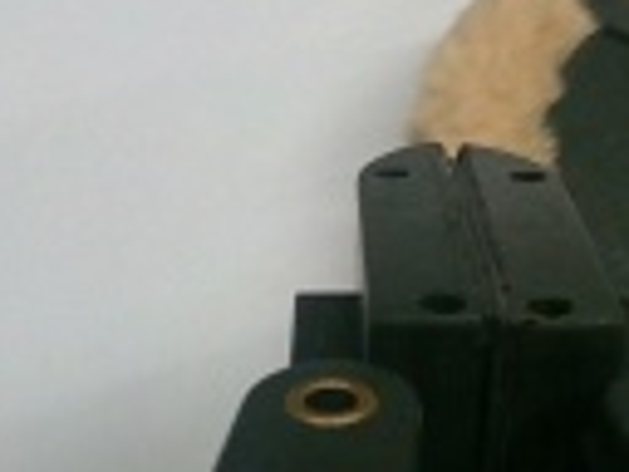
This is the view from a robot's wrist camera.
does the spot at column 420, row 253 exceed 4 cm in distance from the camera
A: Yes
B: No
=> A
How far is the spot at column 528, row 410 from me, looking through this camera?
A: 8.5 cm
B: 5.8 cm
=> A
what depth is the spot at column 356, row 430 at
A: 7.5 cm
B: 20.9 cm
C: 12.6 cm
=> A
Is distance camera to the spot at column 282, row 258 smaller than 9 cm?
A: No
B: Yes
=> A
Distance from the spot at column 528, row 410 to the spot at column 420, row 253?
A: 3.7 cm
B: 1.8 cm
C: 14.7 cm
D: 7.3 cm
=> B
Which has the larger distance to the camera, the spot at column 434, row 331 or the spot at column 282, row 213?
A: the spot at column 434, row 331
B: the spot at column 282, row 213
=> B
